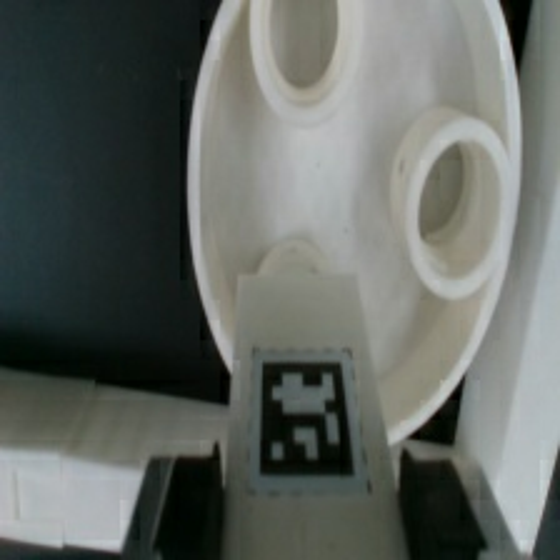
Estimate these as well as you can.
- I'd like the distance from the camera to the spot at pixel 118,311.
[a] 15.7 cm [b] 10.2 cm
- [a]
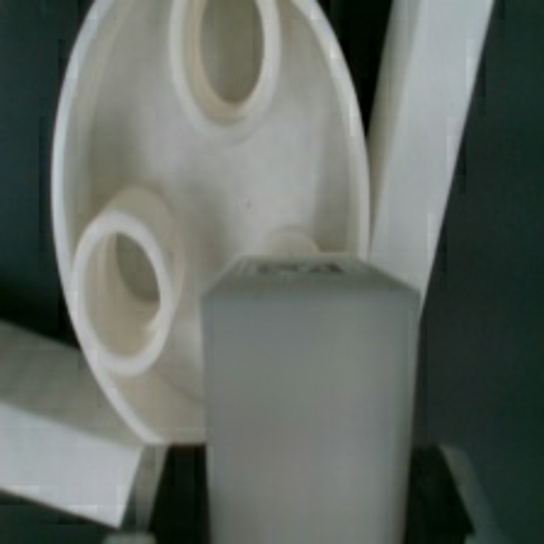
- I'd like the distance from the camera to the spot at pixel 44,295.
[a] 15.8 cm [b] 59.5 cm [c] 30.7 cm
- [a]
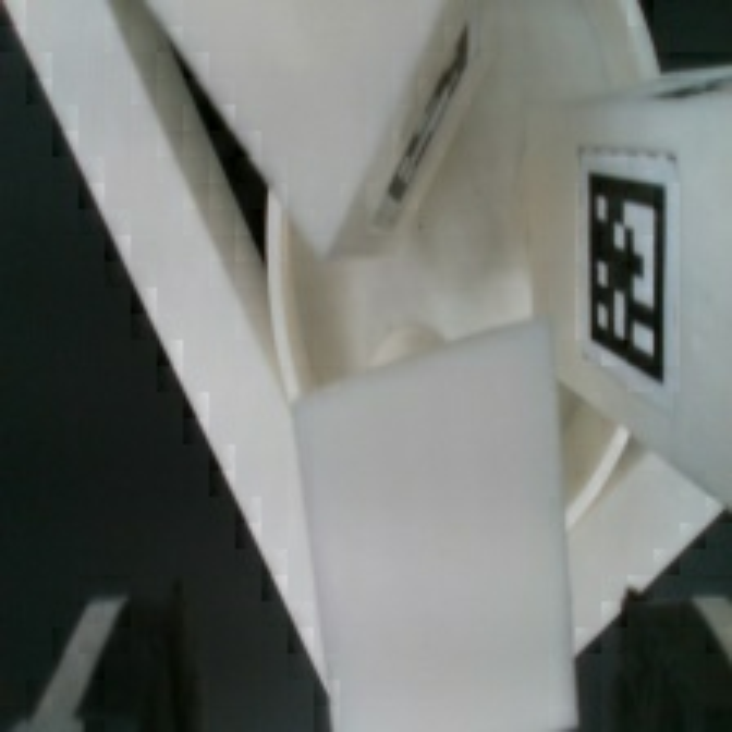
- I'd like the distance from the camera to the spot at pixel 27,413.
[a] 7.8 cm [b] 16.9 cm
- [b]
